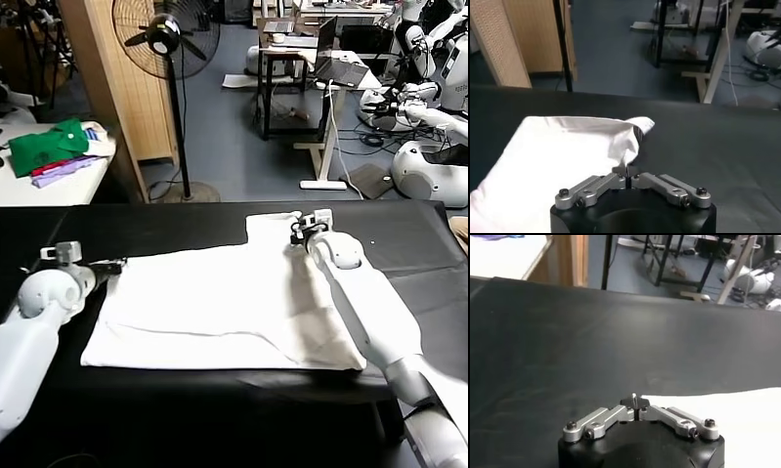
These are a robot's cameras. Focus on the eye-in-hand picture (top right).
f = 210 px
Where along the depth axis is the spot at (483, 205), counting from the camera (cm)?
Roughly 19.0 centimeters from the viewpoint.
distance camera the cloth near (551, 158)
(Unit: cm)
It's 23.6 centimeters away.
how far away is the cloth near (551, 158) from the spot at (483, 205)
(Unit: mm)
Around 77 millimeters.
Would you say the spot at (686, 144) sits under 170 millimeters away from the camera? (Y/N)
N
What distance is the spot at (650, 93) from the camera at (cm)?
180.3 centimeters from the camera.
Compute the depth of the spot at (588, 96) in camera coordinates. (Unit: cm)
32.9 centimeters, roughly.
